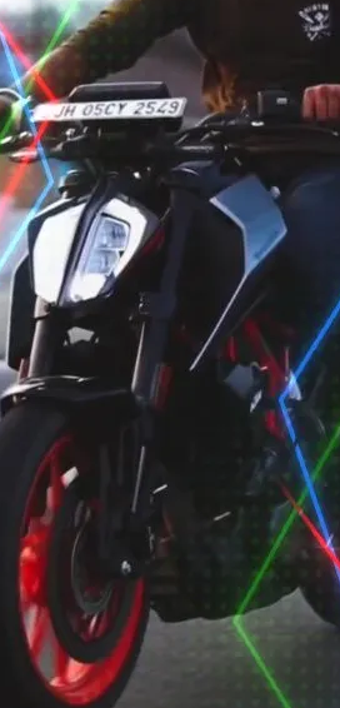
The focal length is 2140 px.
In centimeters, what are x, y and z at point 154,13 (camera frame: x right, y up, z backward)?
(-3, 69, -433)

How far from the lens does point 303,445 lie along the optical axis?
397 centimetres

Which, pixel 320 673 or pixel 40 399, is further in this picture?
pixel 320 673

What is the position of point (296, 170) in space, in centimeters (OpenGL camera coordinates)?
(24, 35, -405)

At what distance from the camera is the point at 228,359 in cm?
377

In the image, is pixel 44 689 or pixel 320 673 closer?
pixel 44 689

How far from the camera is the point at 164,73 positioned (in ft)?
33.7

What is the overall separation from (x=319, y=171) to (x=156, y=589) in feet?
2.78

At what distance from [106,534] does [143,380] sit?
10.5 inches

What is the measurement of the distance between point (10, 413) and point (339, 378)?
0.83 metres

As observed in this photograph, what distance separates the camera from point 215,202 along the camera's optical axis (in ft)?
12.2

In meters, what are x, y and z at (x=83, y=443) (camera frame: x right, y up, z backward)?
(-0.15, -0.15, -3.58)

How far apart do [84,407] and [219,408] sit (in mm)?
322

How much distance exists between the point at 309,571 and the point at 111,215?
0.82 meters

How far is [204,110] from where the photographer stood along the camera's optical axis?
4.73 metres

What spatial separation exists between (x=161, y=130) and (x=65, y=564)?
760mm

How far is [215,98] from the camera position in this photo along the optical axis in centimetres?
443

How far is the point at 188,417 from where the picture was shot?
374 centimetres

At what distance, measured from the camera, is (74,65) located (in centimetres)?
429

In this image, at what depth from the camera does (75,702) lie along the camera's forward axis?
366 cm
